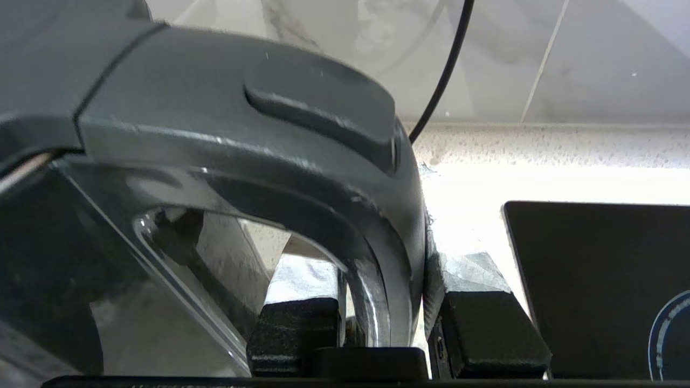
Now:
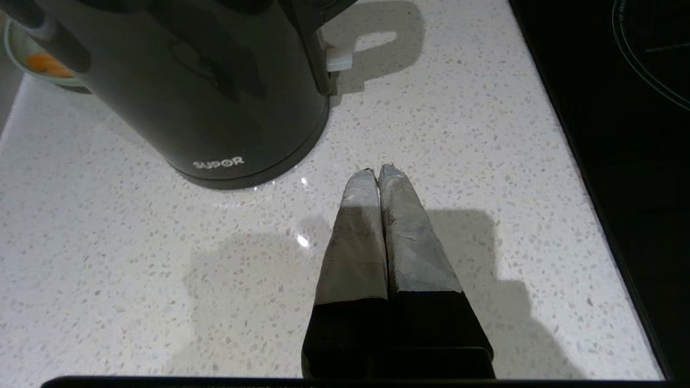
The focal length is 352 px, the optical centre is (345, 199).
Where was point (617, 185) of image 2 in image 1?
out of view
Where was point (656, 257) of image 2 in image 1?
out of view
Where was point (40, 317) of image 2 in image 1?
out of view
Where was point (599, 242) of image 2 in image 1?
out of view
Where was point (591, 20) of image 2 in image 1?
[628, 359]
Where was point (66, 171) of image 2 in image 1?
out of view
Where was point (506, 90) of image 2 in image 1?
out of view
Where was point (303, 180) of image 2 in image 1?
out of view
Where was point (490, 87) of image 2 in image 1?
out of view
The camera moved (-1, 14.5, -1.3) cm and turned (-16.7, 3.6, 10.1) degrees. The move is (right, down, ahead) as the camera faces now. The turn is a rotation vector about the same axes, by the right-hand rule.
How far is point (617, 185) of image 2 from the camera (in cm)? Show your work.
Same point in image 1: out of view, so can't triangulate
Depth ≈ 22.2 cm
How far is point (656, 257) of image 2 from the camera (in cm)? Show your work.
Same point in image 1: out of view, so can't triangulate
Depth ≈ 20.3 cm
